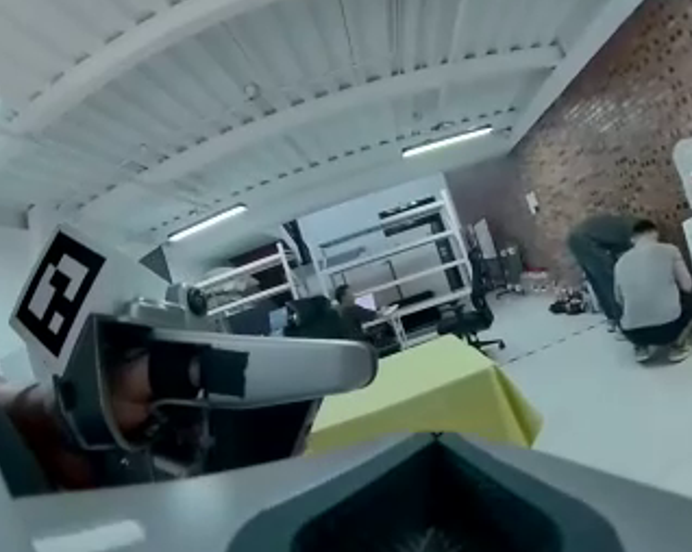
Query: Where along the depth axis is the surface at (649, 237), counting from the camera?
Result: 153 centimeters
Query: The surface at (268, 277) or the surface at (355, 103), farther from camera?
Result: The surface at (268, 277)
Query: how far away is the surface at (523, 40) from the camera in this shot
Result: 242 centimeters
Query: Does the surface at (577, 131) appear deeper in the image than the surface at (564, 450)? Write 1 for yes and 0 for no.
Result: 1
